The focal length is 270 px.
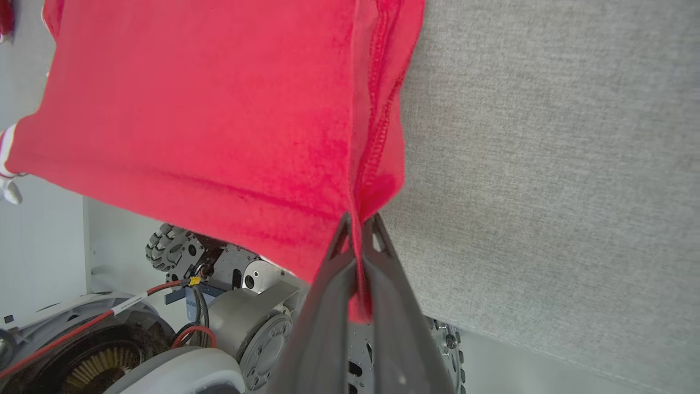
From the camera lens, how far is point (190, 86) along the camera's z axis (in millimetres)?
187

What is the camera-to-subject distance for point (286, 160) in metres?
0.164

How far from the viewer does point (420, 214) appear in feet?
0.502

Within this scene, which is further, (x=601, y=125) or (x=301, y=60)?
(x=301, y=60)

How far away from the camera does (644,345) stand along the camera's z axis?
4.80 inches

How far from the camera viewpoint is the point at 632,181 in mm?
114

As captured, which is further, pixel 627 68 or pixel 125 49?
pixel 125 49

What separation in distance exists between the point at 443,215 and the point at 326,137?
78mm

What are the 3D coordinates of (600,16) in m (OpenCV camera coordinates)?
(0.108, -0.077, 0.110)

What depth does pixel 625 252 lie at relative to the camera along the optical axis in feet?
0.390

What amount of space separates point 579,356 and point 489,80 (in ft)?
0.492

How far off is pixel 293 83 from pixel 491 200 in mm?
128

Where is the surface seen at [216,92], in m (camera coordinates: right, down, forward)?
(-0.089, -0.069, 0.179)

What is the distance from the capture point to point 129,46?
0.670 ft

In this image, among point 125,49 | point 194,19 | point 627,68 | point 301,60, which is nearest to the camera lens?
point 627,68

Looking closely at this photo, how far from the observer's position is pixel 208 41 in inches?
7.08

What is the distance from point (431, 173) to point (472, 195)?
24mm

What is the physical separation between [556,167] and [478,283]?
7.1 centimetres

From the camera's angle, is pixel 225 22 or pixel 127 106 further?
pixel 127 106

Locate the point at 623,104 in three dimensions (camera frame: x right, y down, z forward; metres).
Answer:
(0.118, -0.039, 0.112)

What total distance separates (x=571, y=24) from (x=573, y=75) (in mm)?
22

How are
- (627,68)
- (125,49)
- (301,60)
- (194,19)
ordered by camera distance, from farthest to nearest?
(125,49), (194,19), (301,60), (627,68)

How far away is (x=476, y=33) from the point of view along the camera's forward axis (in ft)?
0.419
